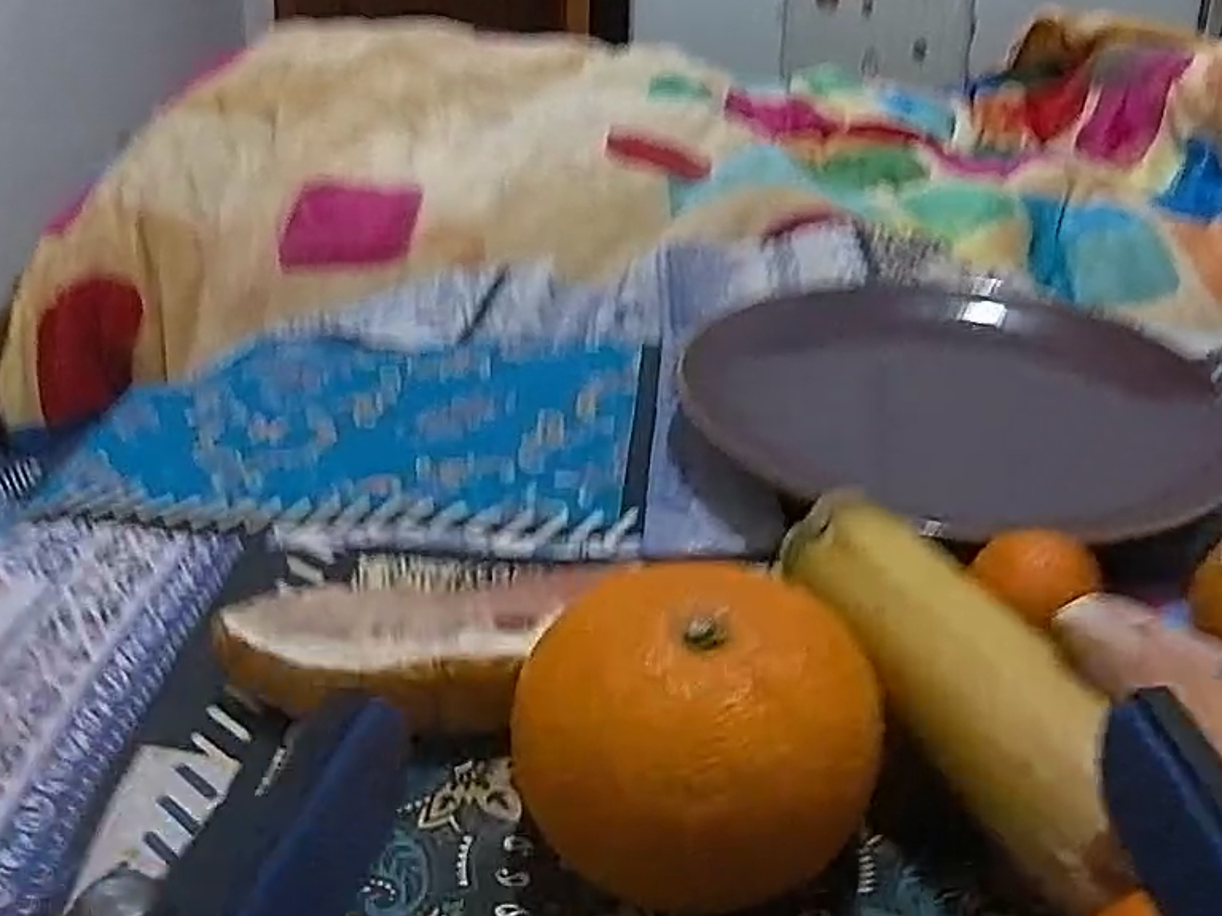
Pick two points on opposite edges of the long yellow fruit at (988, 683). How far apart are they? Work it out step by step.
Actual span ≈ 3.0 cm
Endpoints: (917, 739), (1045, 639)
Span in the image = √((1045 − 917)² + (739 − 639)²) = 162 px
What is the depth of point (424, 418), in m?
0.32
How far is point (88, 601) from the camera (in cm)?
22.6
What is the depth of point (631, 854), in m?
0.15
